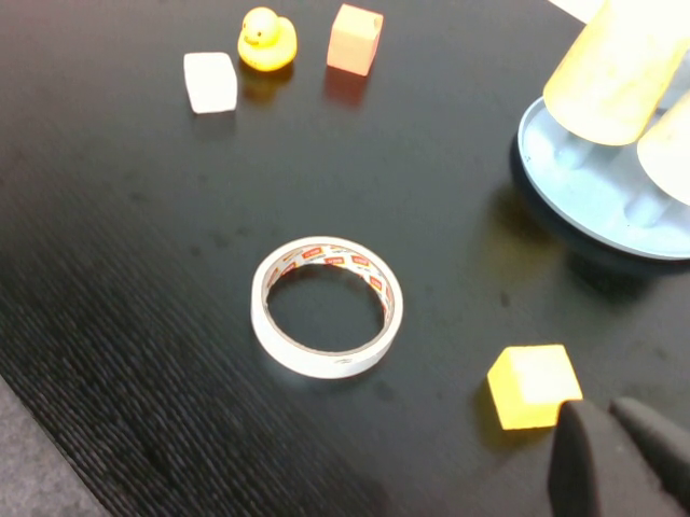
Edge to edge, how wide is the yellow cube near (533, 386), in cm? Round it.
The yellow cube near (533, 386): about 5 cm.
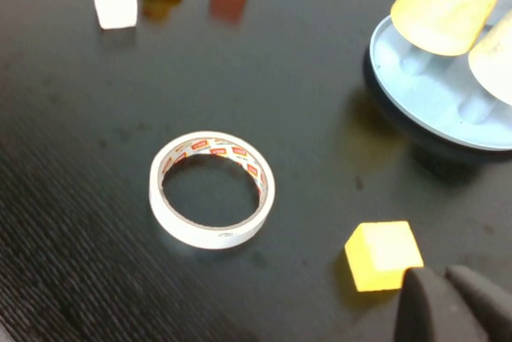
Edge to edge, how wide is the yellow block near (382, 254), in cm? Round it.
The yellow block near (382, 254): about 5 cm.
